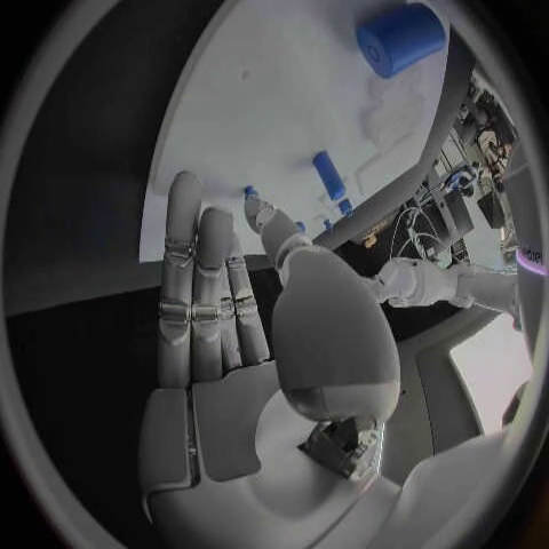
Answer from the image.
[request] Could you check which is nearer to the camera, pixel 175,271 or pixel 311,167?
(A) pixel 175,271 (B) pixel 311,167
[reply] (A)
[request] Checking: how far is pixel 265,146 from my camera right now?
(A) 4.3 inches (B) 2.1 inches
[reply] (A)
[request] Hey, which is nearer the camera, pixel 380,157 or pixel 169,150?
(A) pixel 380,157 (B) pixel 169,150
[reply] (B)
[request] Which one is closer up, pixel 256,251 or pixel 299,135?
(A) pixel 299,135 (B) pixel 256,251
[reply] (A)
